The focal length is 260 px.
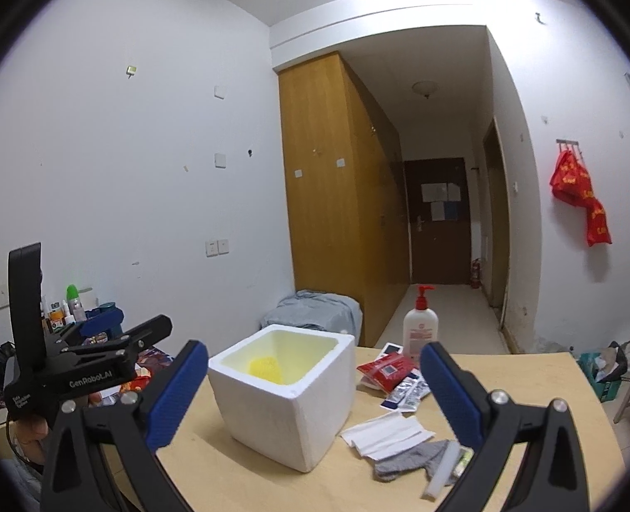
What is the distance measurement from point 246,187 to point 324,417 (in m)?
1.576

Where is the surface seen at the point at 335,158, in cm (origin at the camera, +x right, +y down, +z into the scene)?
(15.5, -72.7, 180.3)

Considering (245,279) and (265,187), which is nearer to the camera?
(245,279)

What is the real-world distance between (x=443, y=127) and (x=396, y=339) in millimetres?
3439

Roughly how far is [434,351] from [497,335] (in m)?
2.565

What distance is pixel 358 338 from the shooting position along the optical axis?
70.84 inches

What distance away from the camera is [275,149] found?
6.273ft

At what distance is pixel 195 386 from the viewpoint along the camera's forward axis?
88 millimetres

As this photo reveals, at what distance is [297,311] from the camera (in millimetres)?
1732

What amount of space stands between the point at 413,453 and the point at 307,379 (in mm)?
212

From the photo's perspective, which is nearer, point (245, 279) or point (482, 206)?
point (245, 279)

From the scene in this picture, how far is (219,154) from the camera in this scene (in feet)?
4.656

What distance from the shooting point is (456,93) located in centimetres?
218.7

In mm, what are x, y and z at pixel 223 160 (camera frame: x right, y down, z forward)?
(-569, -602, 1448)

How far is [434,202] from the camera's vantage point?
3762 millimetres

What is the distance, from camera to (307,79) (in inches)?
70.62

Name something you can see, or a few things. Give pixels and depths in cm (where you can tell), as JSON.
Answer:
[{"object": "pump lotion bottle", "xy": [419, 323], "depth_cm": 51.4}, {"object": "white folded cloth", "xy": [385, 436], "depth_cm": 31.7}, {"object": "white foam box", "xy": [287, 386], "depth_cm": 27.5}, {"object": "grey sock", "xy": [412, 465], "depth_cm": 25.0}, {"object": "pale stick", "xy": [441, 471]}]

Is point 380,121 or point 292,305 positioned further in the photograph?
point 380,121
